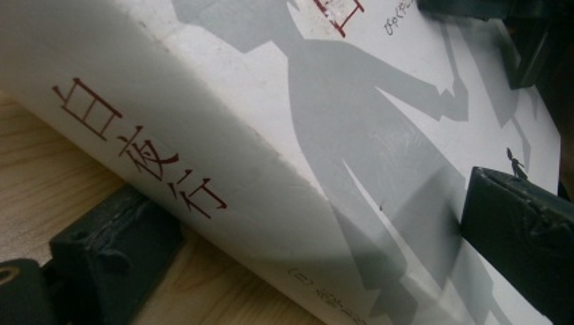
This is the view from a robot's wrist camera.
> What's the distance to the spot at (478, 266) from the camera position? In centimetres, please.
Roughly 8.9 centimetres.
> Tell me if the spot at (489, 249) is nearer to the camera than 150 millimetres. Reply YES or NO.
YES.
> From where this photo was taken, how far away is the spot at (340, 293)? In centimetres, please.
Roughly 7.5 centimetres.
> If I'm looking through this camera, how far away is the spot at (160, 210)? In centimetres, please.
Roughly 7.4 centimetres.
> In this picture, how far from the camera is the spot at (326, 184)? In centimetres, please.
Roughly 6.2 centimetres.
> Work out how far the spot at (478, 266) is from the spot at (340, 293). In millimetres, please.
Roughly 47 millimetres.
